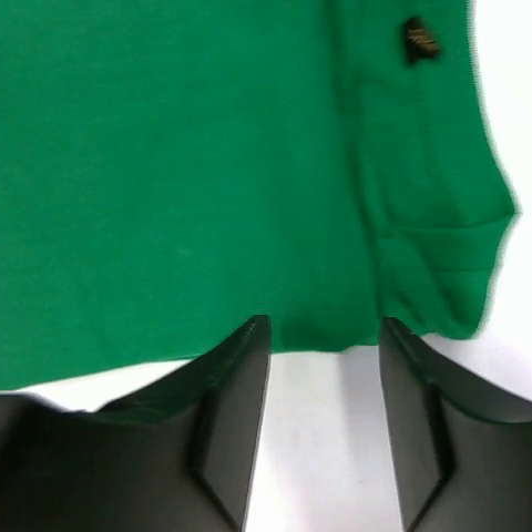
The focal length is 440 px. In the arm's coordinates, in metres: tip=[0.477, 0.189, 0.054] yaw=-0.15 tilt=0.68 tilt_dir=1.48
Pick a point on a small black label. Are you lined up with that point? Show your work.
Small black label: pixel (421, 44)
Spot straight below the gripper: (328, 298)
Gap right in the image ≈ 0.037 m
Gap up in the image ≈ 0.101 m
Image right, in the arm's axes = (cos(yaw), sin(yaw)) = (cos(-0.15), sin(-0.15)) = (0.989, -0.149)
Image up, in the arm's axes = (-sin(yaw), cos(yaw)) = (0.149, 0.989)
Move = gap right × image right + gap up × image up = 0.037 × (0.989, -0.149) + 0.101 × (0.149, 0.989) = (0.052, 0.094) m
Target = tip + move = (0.477, 0.189) + (0.052, 0.094) = (0.529, 0.283) m
Length of the move = √(0.052² + 0.094²) = 0.107 m
Lined up (within 0.02 m)? 0.107 ≥ 0.02, so no
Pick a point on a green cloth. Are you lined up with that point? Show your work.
Green cloth: pixel (195, 166)
Spot straight below the gripper: (328, 298)
Gap right in the image ≈ -0.056 m
Gap up in the image ≈ 0.055 m
Image right, in the arm's axes = (cos(yaw), sin(yaw)) = (cos(-0.15), sin(-0.15)) = (0.989, -0.149)
Image up, in the arm's axes = (-sin(yaw), cos(yaw)) = (0.149, 0.989)
Move = gap right × image right + gap up × image up = -0.056 × (0.989, -0.149) + 0.055 × (0.149, 0.989) = (-0.047, 0.063) m
Target = tip + move = (0.477, 0.189) + (-0.047, 0.063) = (0.430, 0.252) m
Length of the move = √((-0.047)² + 0.063²) = 0.079 m
Lined up (within 0.02 m)? 0.079 ≥ 0.02, so no
